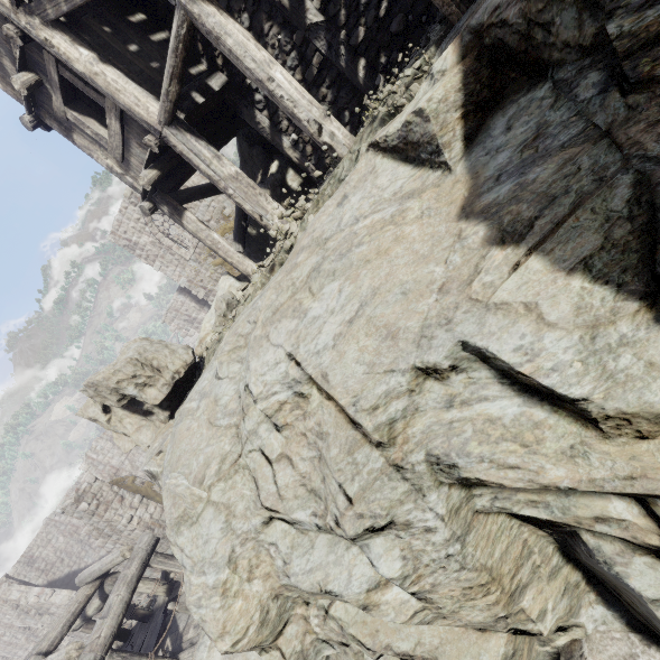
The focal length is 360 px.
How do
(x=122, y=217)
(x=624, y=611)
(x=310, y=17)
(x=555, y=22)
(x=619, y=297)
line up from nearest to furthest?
(x=619, y=297) < (x=555, y=22) < (x=624, y=611) < (x=310, y=17) < (x=122, y=217)

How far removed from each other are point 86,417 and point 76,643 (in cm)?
556

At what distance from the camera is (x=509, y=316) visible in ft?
8.06

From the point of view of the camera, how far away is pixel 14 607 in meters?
21.7

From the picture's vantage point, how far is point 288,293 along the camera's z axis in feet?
14.6

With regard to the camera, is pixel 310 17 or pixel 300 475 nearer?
pixel 300 475

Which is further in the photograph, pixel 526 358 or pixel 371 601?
pixel 371 601

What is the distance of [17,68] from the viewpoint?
7.04m

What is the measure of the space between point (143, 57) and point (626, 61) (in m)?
8.16

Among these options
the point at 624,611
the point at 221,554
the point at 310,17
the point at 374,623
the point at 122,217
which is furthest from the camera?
the point at 122,217

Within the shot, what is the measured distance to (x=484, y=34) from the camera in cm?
316

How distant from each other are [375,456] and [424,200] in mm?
2474

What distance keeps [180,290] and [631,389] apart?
25790 millimetres

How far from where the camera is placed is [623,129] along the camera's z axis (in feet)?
7.81

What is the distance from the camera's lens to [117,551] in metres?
10.8

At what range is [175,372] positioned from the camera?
7227mm

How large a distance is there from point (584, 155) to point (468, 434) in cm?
218

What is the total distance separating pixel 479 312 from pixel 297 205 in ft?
14.8

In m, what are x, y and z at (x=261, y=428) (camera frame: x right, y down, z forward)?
(-0.88, 1.27, 4.65)

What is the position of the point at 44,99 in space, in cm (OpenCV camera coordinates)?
(-607, -491, 767)

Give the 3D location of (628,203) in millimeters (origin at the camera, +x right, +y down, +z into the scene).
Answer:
(1930, -821, 2289)

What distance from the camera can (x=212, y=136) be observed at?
397 inches

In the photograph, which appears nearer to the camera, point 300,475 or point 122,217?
point 300,475
